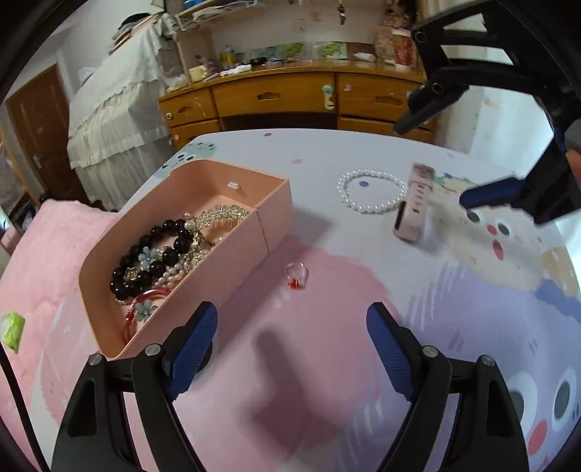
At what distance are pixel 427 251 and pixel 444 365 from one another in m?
0.12

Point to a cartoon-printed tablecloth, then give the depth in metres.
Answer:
(327,363), 0.121 metres

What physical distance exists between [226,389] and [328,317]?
3.22 inches

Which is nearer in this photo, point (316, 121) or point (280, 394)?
point (280, 394)

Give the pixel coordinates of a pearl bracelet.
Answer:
(370, 190)

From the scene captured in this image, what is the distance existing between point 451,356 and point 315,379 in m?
0.09

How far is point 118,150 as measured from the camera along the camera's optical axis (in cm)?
95.1

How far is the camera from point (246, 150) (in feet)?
1.00

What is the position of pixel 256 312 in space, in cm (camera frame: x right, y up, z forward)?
(-2.3, -4.5, 14.9)

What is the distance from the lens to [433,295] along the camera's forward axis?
0.14 metres

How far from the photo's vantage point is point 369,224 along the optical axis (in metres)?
0.18

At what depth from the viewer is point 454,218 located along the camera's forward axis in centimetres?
17.7

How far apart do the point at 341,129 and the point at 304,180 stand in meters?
0.59

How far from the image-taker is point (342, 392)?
10.8 centimetres

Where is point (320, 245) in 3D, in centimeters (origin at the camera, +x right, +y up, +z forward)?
(2.5, 0.1, 17.8)

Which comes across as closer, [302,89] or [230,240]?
[230,240]

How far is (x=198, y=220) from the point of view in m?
0.19

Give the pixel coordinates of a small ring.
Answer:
(297, 277)

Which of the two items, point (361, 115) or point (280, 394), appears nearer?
point (280, 394)

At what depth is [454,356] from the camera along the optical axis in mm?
104

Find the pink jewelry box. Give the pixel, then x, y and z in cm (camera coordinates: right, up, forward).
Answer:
(232, 250), at (-3.6, -0.3, 14.0)
